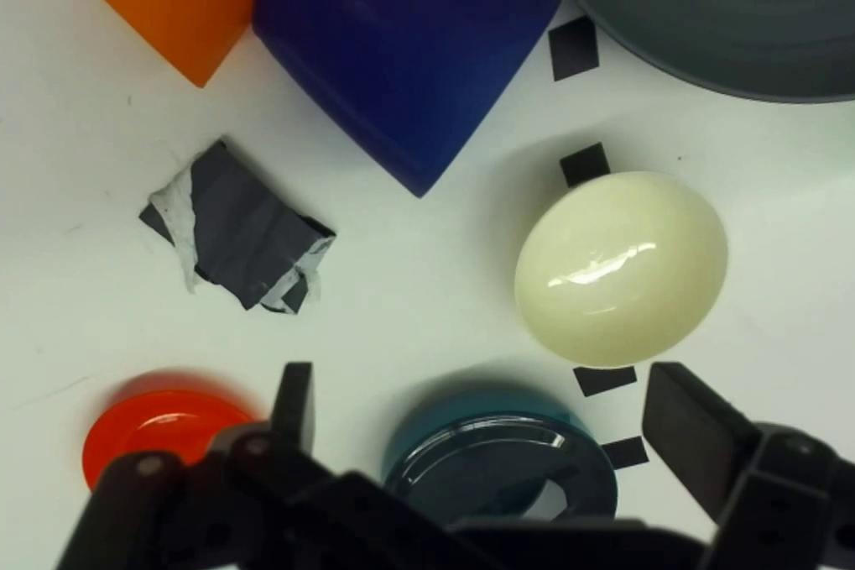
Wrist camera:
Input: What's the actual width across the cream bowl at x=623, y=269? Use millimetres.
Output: Roughly 82 millimetres.
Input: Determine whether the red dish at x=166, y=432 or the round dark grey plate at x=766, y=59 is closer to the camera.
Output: The round dark grey plate.
